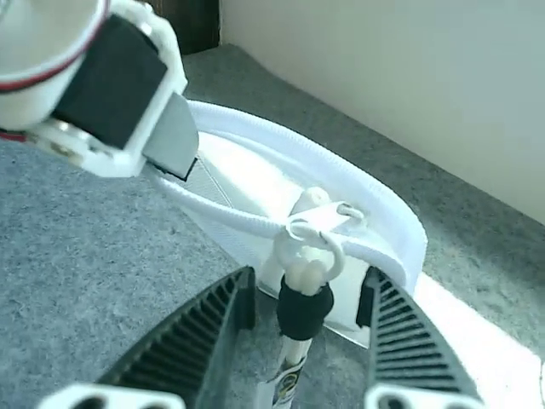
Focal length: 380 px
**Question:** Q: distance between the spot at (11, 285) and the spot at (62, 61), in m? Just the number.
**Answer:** 0.300

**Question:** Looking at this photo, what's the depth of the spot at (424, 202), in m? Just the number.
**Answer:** 0.436

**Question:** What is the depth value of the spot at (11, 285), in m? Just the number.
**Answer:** 0.318

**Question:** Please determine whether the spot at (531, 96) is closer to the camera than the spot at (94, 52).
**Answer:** No

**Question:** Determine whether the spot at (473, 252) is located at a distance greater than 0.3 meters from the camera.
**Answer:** Yes

